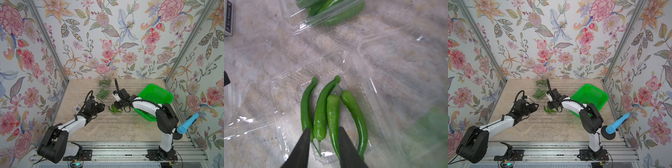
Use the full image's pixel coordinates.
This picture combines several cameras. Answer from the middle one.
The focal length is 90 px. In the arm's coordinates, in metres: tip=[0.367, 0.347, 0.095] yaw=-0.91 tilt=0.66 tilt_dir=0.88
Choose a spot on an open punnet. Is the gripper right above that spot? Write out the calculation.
Open punnet: pixel (294, 75)
Where the gripper would land: (329, 122)
Gap right in the picture: about -0.076 m
Gap up in the picture: about 0.077 m
Picture right, in the arm's axes = (cos(yaw), sin(yaw)) = (cos(-0.91), sin(-0.91)) = (0.614, -0.790)
Picture up, in the arm's axes = (-sin(yaw), cos(yaw)) = (0.790, 0.614)
Move = gap right * picture right + gap up * picture up = -0.076 * (0.614, -0.790) + 0.077 * (0.790, 0.614) = (0.014, 0.107) m
Goal = tip + move = (0.367, 0.347) + (0.014, 0.107) = (0.381, 0.454) m
Distance to move = sqrt(0.014^2 + 0.107^2) = 0.108 m
Lined up (within 0.02 m)? 0.108 >= 0.02, so no
